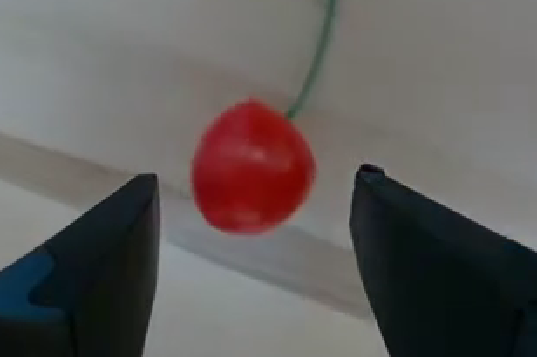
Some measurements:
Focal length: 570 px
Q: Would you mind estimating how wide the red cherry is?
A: 0.025 meters
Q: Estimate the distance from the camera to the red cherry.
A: 0.107 meters
